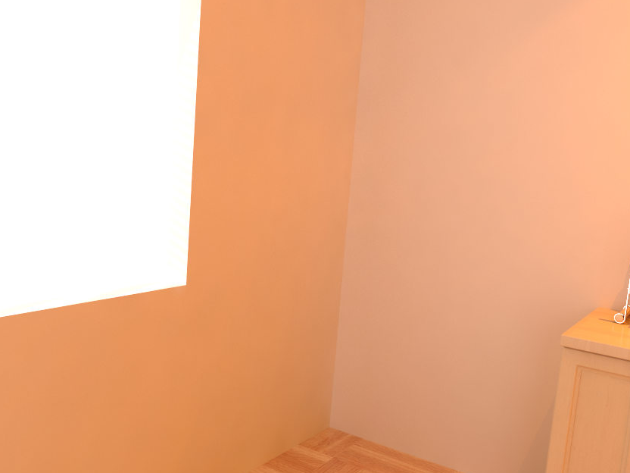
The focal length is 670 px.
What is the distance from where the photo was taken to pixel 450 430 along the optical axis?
3.14m

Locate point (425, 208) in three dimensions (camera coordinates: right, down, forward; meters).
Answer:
(0.51, -0.13, 3.14)

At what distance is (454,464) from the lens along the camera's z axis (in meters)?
3.14

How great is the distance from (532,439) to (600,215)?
39.4 inches

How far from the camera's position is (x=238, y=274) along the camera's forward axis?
2691mm

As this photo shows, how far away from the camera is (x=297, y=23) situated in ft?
9.20

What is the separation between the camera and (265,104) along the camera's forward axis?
8.84 feet

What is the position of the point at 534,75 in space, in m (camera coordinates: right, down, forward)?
(0.91, -0.67, 2.85)

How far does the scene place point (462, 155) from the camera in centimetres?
303

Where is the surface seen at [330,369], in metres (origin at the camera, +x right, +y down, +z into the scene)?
(0.08, 0.68, 3.43)

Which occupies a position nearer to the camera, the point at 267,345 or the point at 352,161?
the point at 267,345

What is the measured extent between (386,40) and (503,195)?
0.92 m

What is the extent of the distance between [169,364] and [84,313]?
0.46 meters

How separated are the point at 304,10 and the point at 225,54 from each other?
547 millimetres

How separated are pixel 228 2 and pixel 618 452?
6.65 ft

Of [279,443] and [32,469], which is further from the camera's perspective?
[279,443]

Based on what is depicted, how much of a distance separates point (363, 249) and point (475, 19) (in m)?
1.16

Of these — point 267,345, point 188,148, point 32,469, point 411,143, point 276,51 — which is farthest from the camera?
point 411,143

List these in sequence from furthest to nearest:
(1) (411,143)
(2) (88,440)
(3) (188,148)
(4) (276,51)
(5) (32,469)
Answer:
(1) (411,143), (4) (276,51), (3) (188,148), (2) (88,440), (5) (32,469)

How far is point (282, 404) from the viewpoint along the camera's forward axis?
10.2 feet

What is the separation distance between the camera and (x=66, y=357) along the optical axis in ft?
6.65

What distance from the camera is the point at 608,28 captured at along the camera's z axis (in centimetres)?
269
